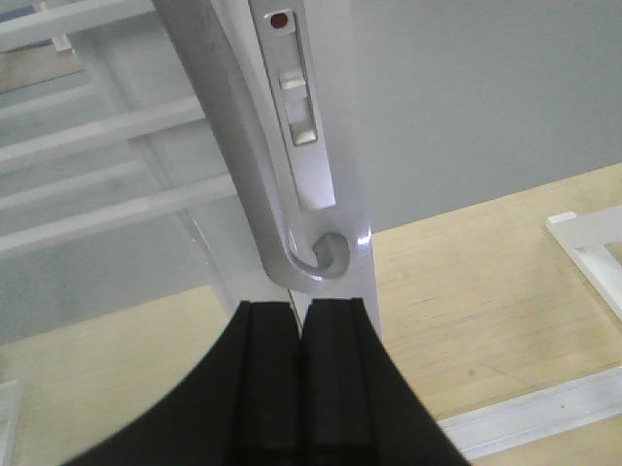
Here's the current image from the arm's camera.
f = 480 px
<question>Can you tell how far the spot at (292, 107) is from the camera in millimeters? A rough figure will do. Just the number.</question>
<answer>283</answer>
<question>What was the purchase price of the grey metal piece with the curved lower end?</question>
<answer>The photo cannot tell.</answer>
<question>Can you estimate how far point (477, 70) is from the spot at (292, 107) in millimeters? A rough figure will do. Just the number.</question>
<answer>1719</answer>
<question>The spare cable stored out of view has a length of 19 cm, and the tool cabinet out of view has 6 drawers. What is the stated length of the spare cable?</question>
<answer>The stated length of the spare cable is 19 cm.</answer>
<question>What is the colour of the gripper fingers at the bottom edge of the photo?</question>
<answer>The gripper fingers are black.</answer>
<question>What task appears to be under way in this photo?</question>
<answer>The gripper appears to be approaching the grey metal piece with the curved lower end, possibly to grasp or manipulate it.</answer>
